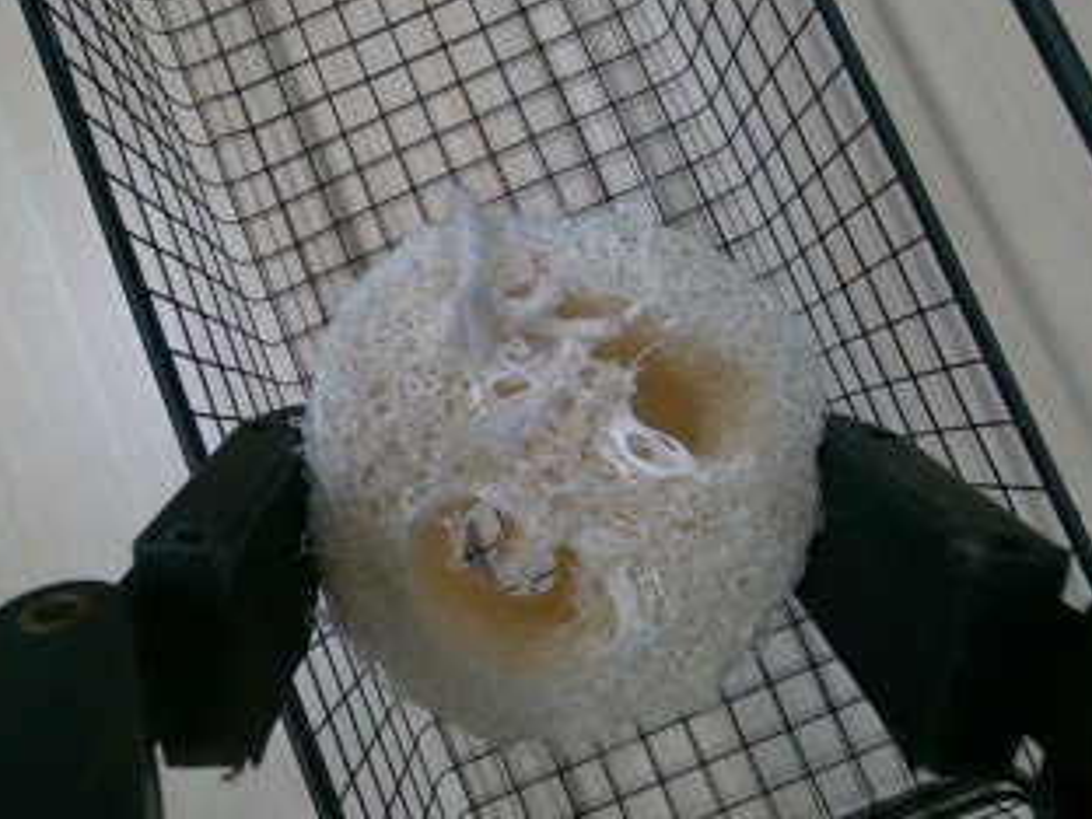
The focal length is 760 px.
Distance of the loofah sponge from the lens? (in inches) Answer: The loofah sponge sits about 2.7 in away.
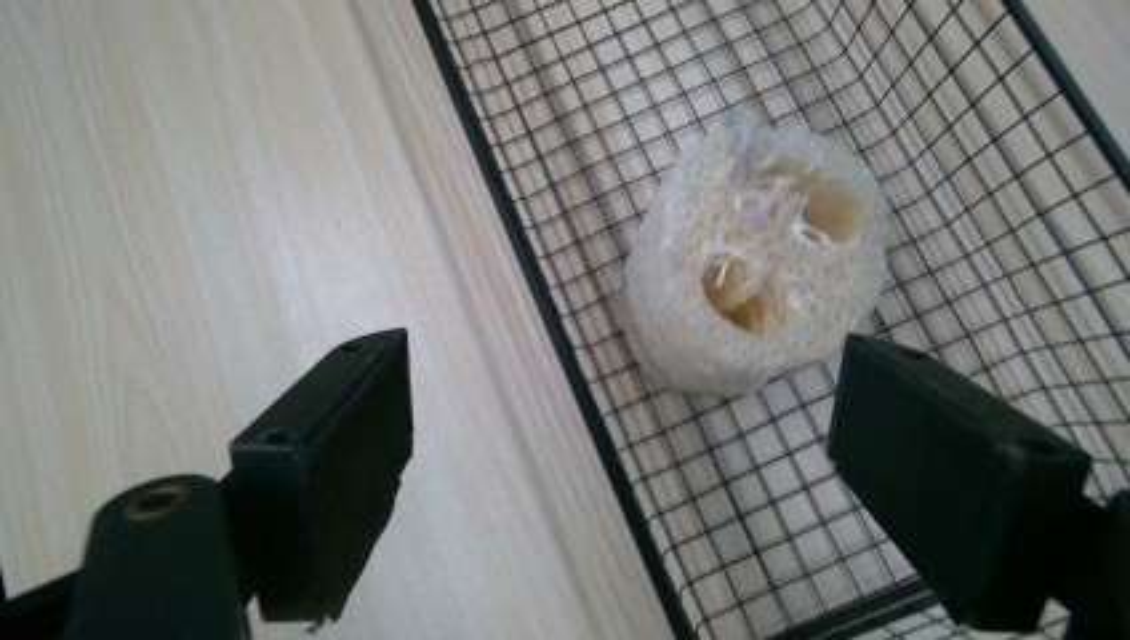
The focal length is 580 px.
Distance of the loofah sponge from the lens? (in inches) Answer: The loofah sponge sits about 5.6 in away.
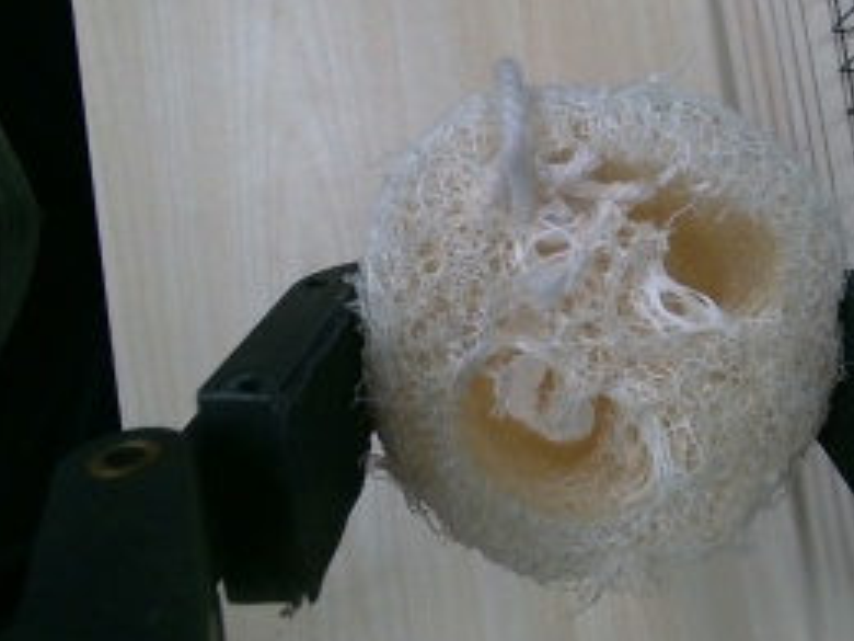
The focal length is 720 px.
Distance of the loofah sponge from the lens? (in inches) Answer: The loofah sponge sits about 2.7 in away.
